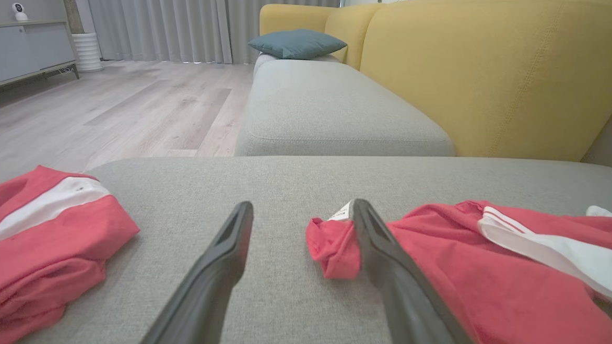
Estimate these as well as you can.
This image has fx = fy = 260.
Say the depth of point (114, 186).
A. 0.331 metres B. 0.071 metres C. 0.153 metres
A.
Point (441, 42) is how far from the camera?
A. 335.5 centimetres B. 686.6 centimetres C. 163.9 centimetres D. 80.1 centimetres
D.
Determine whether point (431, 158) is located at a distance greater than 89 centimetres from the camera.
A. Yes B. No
B.
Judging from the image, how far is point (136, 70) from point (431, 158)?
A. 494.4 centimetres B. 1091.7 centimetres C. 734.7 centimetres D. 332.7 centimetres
D.
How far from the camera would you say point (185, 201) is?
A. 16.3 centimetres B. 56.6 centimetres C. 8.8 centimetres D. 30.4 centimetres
D.
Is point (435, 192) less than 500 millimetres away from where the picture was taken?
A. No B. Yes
B.
